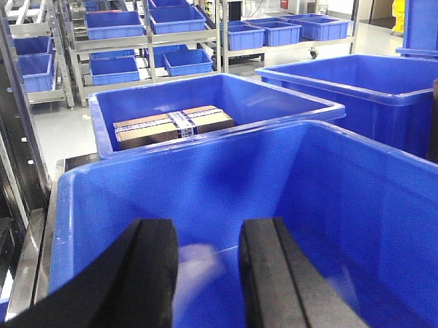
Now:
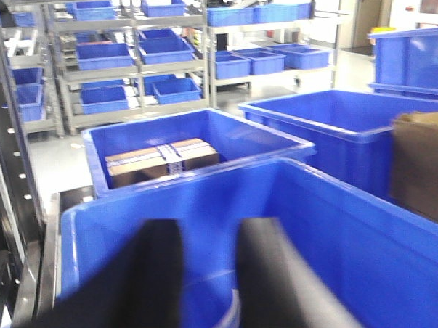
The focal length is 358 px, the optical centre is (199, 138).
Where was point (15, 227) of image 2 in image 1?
[17, 193]
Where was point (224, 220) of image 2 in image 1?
[241, 189]
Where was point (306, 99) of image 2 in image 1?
[329, 65]
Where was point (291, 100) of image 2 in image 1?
[312, 65]
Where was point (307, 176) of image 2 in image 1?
[339, 139]
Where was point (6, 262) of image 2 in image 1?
[9, 229]
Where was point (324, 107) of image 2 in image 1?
[348, 72]
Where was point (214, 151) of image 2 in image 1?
[229, 117]
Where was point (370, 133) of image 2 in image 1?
[407, 95]
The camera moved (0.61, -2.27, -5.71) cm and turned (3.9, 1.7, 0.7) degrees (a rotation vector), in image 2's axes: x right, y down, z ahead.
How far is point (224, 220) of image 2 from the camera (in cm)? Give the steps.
In image 1: (241, 189)
Lens distortion: small
Without the rotation = (241, 189) rotated by (-3.9, -1.7, -0.7) degrees = (231, 213)
Shift in x = 231 - 224 = 7 px, too small to triangulate
Depth: about 52.9 cm
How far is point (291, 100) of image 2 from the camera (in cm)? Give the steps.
In image 1: (312, 65)
Lens distortion: small
Without the rotation = (312, 65) rotated by (-3.9, -1.7, -0.7) degrees = (298, 89)
Shift in y = 89 - 100 = -11 px
Pixels from centre = 89 - 138 = -49 px
Depth = (focal length * move down - pixels from centre * move ahead) / shift = (358 * (-2.27) - (-49) * (-5.71)) / (-11) = (-812.66 - 279.79) / (-11) = -1092.45 / (-11) = 99.3 cm
